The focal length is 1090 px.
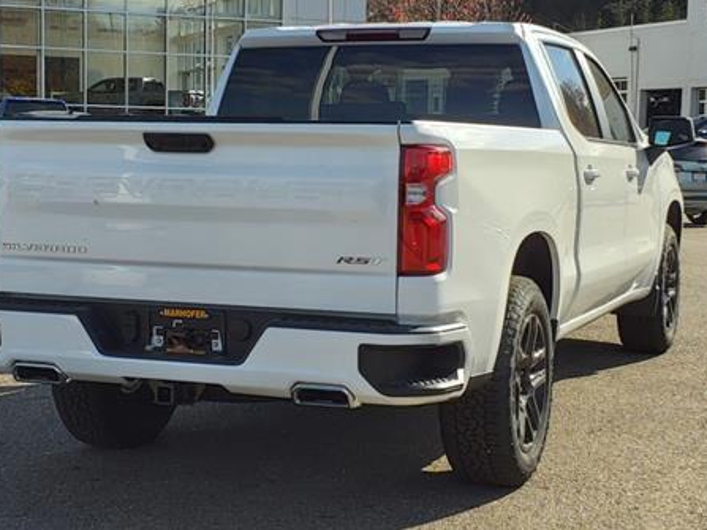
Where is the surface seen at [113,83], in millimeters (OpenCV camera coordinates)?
(-7044, -5328, 31474)

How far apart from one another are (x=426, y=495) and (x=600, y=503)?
727mm

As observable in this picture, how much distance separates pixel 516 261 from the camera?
191 inches

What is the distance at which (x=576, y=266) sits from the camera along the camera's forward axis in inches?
212

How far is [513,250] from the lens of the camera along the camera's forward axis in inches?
174

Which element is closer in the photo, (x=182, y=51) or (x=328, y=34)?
(x=328, y=34)

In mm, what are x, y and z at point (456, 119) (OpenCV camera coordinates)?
(529, -750, 5591)

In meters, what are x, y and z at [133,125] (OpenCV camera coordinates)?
(-0.84, -0.53, 4.13)

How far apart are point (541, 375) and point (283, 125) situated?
178 centimetres

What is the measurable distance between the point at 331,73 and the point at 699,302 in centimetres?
524

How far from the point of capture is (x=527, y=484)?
4836mm

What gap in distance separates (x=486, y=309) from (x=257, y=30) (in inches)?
103

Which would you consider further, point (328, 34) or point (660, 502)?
point (328, 34)

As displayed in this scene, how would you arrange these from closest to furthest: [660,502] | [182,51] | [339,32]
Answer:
[660,502] < [339,32] < [182,51]

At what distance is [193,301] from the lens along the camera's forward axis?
4.11 m

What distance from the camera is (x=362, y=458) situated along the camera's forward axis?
527 centimetres

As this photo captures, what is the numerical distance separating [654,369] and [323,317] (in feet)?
12.5

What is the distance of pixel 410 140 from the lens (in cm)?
378

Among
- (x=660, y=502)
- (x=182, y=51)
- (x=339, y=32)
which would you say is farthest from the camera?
(x=182, y=51)

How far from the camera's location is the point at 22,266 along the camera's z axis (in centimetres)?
434

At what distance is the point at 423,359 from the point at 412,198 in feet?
1.93

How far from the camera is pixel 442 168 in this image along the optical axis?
383 centimetres

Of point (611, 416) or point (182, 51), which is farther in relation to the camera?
point (182, 51)
